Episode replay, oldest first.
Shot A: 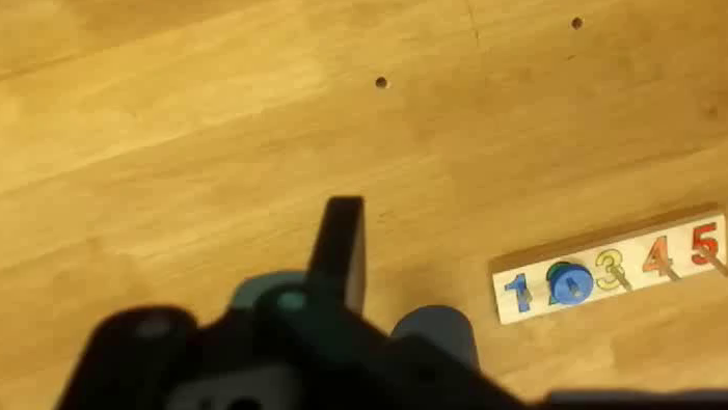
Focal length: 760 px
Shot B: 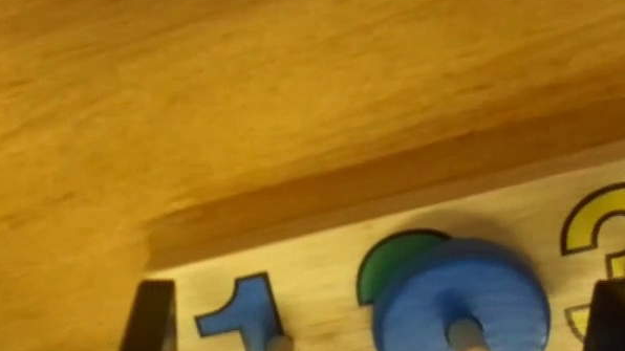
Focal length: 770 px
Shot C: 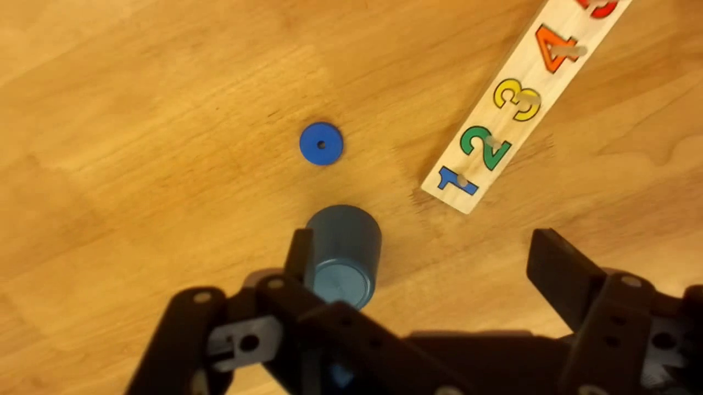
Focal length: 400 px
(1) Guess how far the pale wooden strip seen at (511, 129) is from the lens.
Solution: 347 millimeters
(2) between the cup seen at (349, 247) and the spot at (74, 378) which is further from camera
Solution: The spot at (74, 378)
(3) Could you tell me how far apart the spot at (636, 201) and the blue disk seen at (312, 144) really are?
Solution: 303 millimeters
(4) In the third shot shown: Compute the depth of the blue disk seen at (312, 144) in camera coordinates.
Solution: 353 millimeters
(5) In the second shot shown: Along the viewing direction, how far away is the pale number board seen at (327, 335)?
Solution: 179 millimeters
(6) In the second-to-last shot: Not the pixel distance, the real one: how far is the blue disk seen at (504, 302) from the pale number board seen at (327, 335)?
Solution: 41 millimeters
